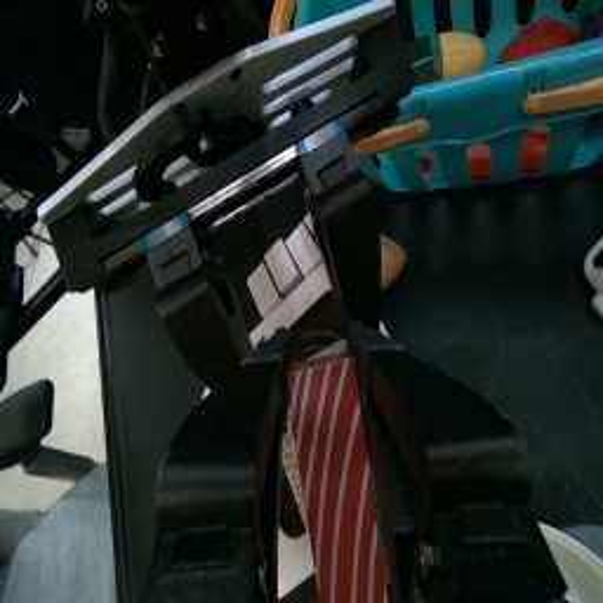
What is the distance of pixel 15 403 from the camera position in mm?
563

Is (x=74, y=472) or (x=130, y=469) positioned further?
(x=74, y=472)

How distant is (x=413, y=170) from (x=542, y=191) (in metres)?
0.101

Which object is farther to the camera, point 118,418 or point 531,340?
point 118,418

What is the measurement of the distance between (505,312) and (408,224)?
0.321 ft

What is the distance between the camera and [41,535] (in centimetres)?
55.2

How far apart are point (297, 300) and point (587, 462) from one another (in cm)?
22.0

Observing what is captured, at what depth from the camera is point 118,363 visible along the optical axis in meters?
0.438

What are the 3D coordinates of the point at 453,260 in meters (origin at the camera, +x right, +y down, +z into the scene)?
(0.124, -0.024, 0.305)

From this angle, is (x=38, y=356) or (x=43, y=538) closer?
(x=43, y=538)

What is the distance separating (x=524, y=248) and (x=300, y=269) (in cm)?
17.9

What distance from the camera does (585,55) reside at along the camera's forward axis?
0.556ft

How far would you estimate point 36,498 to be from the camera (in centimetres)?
143.3

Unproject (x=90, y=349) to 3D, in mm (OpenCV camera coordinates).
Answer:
(-910, 161, 1571)

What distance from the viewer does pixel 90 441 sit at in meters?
1.407

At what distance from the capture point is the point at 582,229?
0.881ft

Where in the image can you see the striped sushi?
(328, 474)

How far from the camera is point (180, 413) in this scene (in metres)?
0.378
